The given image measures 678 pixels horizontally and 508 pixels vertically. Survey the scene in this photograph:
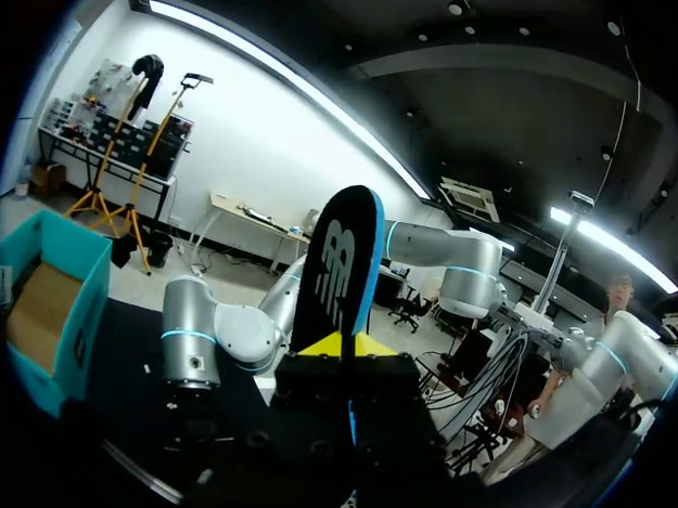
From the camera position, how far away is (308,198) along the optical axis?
11.050ft

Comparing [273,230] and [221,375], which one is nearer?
[221,375]

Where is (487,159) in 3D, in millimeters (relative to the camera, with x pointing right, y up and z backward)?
(2406, 1533, -2913)

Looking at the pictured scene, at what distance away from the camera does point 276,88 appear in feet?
7.61

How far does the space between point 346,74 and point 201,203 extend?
8.366 feet

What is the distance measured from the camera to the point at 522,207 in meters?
3.24

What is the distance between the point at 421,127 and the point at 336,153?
1.51m

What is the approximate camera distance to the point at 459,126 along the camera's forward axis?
8.613 feet

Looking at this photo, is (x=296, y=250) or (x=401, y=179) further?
(x=401, y=179)

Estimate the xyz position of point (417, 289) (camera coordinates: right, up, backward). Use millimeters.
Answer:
(1795, -828, -5020)

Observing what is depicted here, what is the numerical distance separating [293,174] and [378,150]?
138.3 centimetres

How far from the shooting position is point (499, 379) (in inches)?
22.40

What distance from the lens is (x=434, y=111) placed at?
8.621 ft

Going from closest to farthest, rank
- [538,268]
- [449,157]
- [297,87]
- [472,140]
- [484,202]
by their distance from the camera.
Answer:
[297,87]
[472,140]
[484,202]
[449,157]
[538,268]

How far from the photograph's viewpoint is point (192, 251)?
2525mm

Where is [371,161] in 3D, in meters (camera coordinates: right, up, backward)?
(0.549, 1.571, -3.653)

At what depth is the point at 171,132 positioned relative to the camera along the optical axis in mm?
1648

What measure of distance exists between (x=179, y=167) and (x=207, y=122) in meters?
0.64

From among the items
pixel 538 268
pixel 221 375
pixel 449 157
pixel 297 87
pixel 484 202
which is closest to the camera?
pixel 221 375

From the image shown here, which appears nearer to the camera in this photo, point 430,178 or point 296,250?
point 296,250

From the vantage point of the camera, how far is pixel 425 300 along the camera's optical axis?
4.64m

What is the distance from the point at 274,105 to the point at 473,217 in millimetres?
4407

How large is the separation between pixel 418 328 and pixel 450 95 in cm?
425.1
